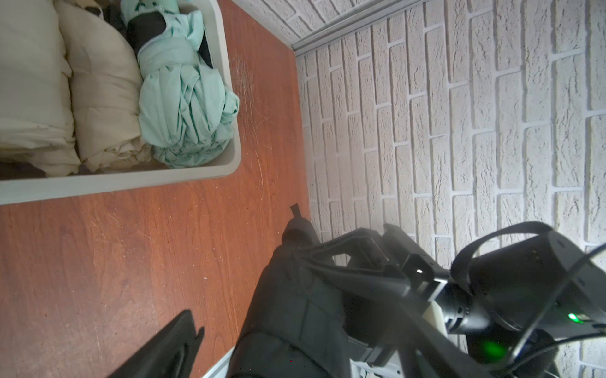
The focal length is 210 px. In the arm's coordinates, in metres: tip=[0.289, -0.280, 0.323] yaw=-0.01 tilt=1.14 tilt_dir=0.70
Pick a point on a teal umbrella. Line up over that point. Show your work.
Teal umbrella: at (188, 105)
Spot straight below the gripper: (77, 264)
Error right in the image ≈ 0.029 m
Error up in the image ≈ 0.159 m
Image right, in the arm's axes = (cos(yaw), sin(yaw)) = (cos(-0.01), sin(-0.01)) = (1.000, -0.010)
Image up, in the arm's axes = (-sin(yaw), cos(yaw)) = (0.010, 1.000)
Move = error right × image right + error up × image up = 0.029 × (1.000, -0.010) + 0.159 × (0.010, 1.000) = (0.031, 0.159) m
Goal = tip + move = (0.289, -0.280) + (0.031, 0.159) = (0.320, -0.121) m
Distance to move = √(0.031² + 0.159²) = 0.162 m
Already lined up (within 0.02 m)? 0.162 ≥ 0.02, so no
